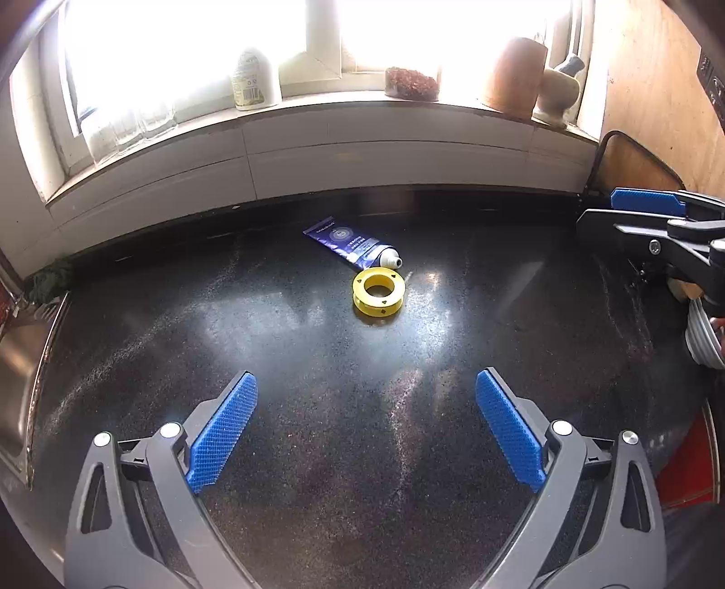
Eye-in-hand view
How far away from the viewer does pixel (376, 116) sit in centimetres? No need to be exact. 31
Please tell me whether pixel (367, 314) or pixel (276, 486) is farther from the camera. pixel (367, 314)
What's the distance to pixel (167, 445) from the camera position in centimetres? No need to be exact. 6
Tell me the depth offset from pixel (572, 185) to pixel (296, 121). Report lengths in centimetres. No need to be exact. -13
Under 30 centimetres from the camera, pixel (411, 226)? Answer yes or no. no
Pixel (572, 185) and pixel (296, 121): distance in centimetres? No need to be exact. 54
